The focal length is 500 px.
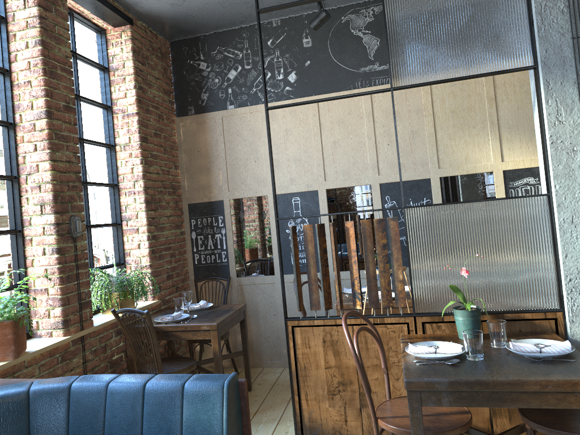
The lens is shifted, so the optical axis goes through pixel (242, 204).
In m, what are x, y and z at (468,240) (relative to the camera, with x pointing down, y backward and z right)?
(0.19, -2.69, 1.22)

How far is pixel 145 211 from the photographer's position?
4279 mm

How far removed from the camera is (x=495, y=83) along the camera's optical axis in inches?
167

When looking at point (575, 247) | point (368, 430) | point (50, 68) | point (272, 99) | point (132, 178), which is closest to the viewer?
point (575, 247)

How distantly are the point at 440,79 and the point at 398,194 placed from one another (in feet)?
6.04

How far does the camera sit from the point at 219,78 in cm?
494

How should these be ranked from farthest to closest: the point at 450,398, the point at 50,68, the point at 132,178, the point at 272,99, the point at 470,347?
the point at 272,99 > the point at 132,178 > the point at 50,68 > the point at 470,347 > the point at 450,398

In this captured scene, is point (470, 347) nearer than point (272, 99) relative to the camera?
Yes

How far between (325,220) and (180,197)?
145 centimetres

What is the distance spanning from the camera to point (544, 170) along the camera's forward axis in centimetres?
265

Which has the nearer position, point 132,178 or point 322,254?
point 322,254

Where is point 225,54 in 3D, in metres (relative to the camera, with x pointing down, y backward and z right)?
(-1.49, -4.93, -0.18)

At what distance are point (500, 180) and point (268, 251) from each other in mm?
2112

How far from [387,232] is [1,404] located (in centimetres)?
339

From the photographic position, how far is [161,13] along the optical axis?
14.5 ft

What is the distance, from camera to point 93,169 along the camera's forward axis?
4.07 meters

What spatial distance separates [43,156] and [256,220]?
2.23 meters

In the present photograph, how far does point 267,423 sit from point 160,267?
1617 mm

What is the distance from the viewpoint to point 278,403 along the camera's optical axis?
3.85m

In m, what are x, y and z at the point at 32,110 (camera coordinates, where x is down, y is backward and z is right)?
(-0.60, -3.15, -1.33)

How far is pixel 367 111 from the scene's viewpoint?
4.52 m

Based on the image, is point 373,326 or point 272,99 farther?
point 272,99

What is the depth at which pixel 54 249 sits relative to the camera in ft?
10.2
